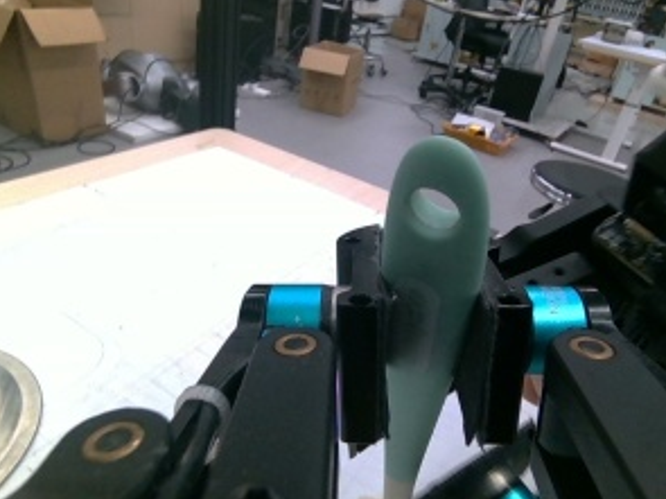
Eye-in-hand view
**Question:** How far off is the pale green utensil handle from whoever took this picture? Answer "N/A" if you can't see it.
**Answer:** Estimated at 0.09 meters.

